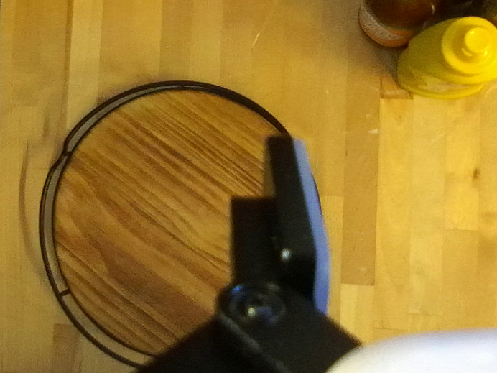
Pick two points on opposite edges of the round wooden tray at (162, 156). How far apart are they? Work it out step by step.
Actual size: about 24.0 cm
Edges: (91, 339), (198, 82)
Apparent size = sqrt((198 - 91)^2 + (339 - 82)^2) = 278 px
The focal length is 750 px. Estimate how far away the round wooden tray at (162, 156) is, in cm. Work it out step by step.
Distance from the camera = focal length * actual size / apparent size = 750 * 24.0 / 278 = 64.7 cm
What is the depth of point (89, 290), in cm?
65.4
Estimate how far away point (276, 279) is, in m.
0.11
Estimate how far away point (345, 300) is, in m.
0.65
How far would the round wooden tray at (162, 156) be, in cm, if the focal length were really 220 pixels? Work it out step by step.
Distance from the camera = focal length * actual size / apparent size = 220 * 24.0 / 278 = 19.0 cm
